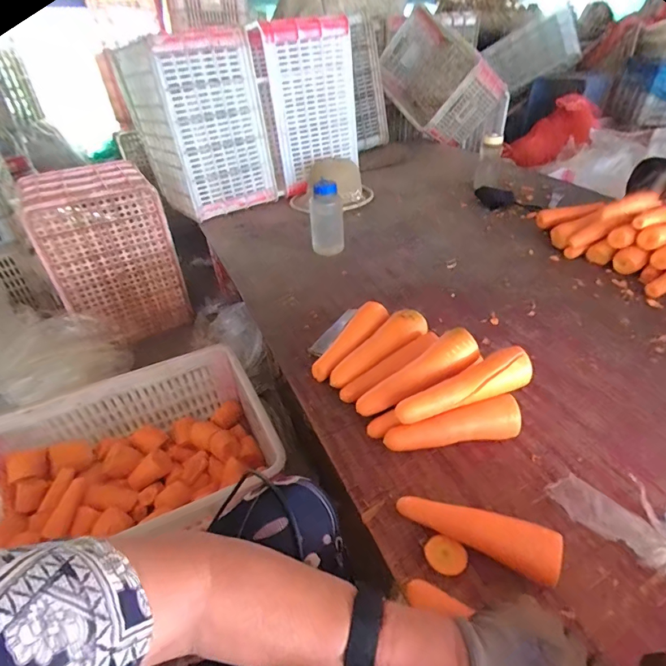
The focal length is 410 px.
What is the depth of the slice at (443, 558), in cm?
45.1
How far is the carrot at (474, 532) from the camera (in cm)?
45.6
